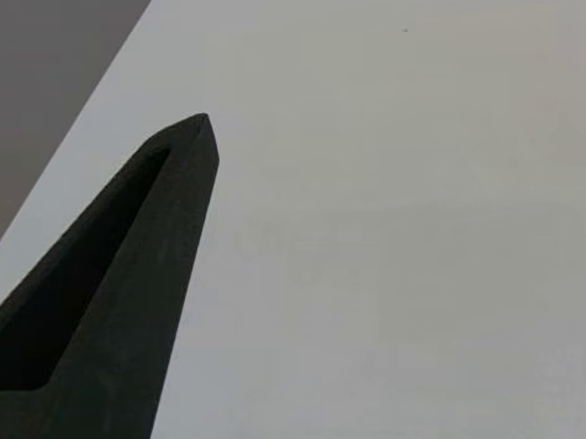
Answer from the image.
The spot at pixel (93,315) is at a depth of 9 centimetres.
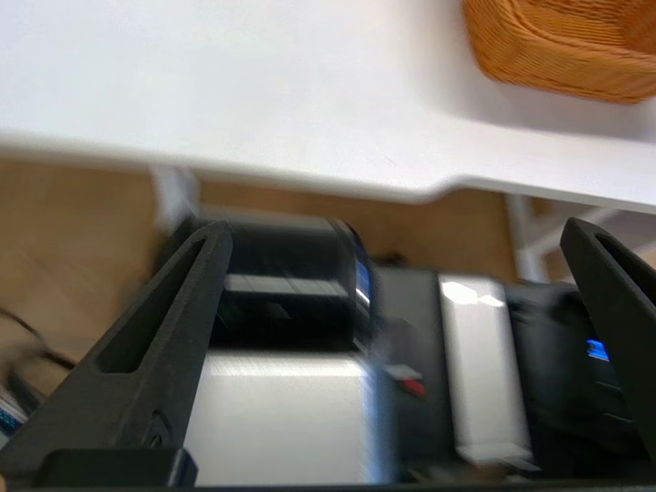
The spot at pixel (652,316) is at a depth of 8 centimetres.
